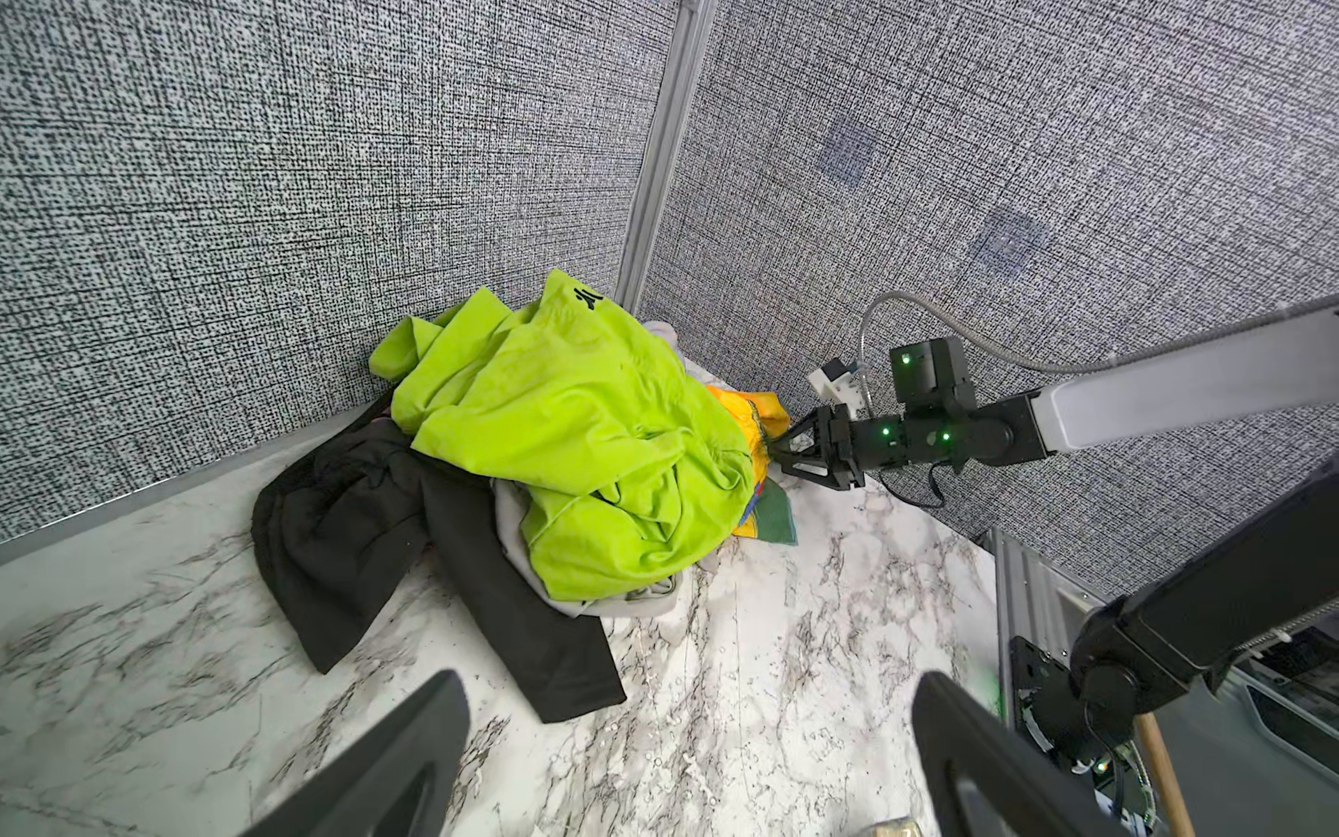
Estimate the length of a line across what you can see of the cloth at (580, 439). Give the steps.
Physical span ≈ 33.6 cm
Edges: (458, 308), (694, 561)
Apparent span = √((694 − 458)² + (561 − 308)²) = 346 px
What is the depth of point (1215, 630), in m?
0.37
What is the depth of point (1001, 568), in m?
0.67
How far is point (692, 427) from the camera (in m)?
0.51
